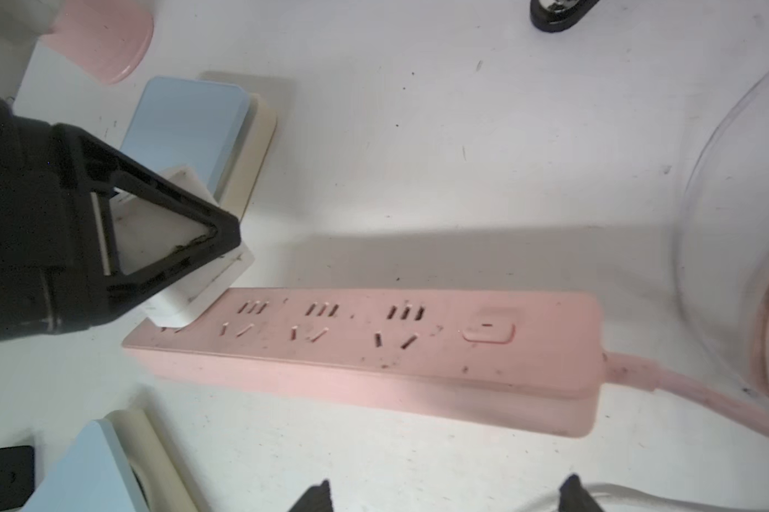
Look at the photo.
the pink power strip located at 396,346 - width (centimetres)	5
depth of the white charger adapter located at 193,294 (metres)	0.18
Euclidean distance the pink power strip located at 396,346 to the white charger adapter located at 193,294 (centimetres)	11
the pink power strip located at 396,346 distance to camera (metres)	0.14
